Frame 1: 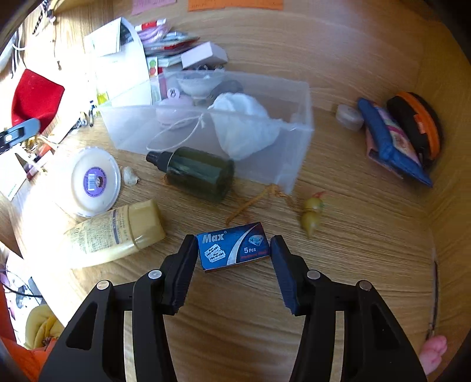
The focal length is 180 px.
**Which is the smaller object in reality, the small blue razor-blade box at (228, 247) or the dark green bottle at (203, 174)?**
The small blue razor-blade box

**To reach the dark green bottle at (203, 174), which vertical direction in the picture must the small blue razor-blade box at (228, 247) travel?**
Up

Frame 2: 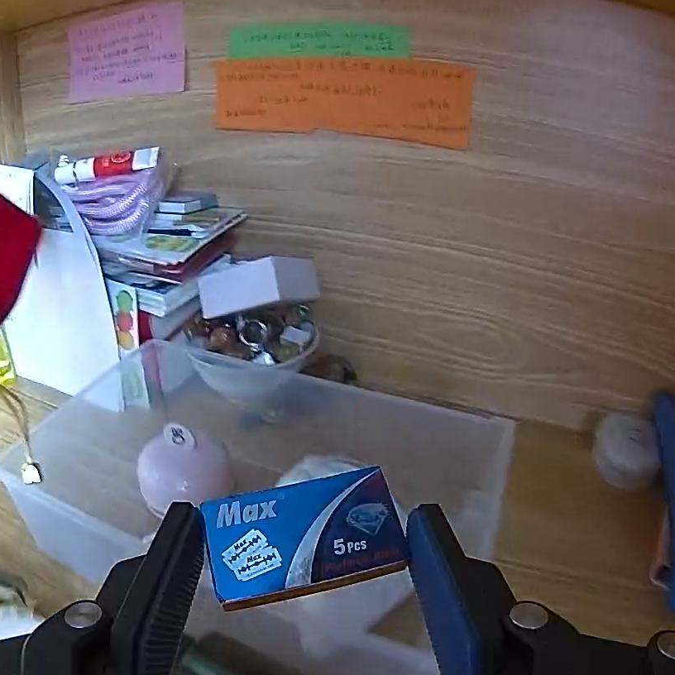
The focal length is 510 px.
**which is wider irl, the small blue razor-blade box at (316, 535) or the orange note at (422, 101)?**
The orange note

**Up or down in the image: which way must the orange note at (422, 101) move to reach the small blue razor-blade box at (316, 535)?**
Down

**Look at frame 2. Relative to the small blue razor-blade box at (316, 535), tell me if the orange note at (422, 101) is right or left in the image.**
Right

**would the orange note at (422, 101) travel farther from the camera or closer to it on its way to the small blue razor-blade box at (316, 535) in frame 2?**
Closer

